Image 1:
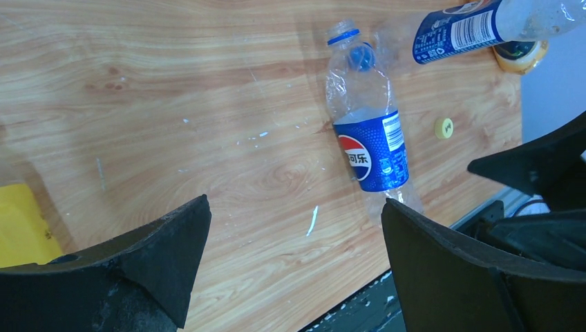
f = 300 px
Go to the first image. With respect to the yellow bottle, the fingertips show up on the right side of the frame.
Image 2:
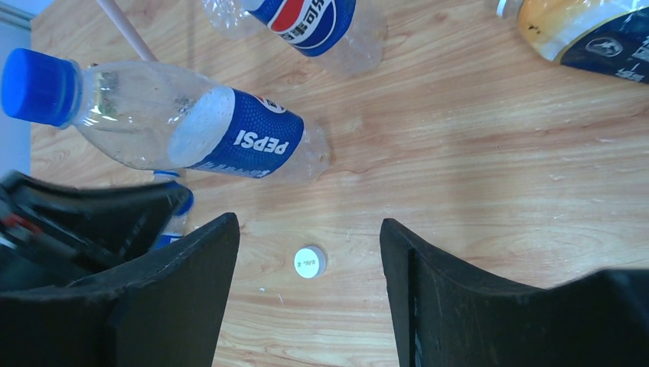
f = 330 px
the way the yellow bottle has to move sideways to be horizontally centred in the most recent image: left.
